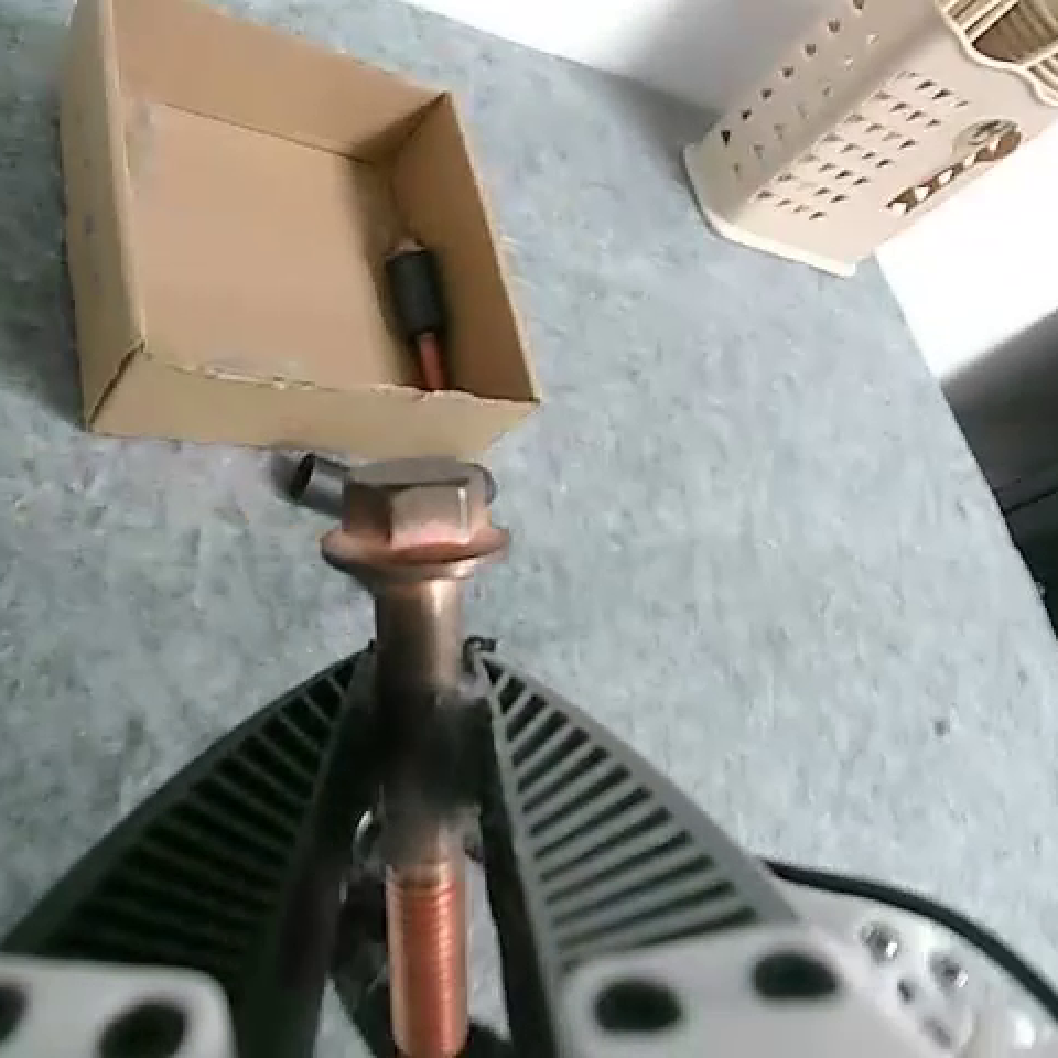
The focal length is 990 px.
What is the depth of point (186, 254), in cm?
37.2
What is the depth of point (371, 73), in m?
0.404
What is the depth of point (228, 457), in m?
0.346
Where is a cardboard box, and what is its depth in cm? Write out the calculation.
Position in the image: (247, 166)
Endpoints: (67, 229), (492, 229)
Apparent size = 492 - 67 = 425 px
True size: about 16.0 cm
Distance from the camera = focal length * true size / apparent size = 990 * 16.0 / 425 = 37.3 cm
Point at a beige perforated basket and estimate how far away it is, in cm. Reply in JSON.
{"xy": [904, 98], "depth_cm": 51.8}
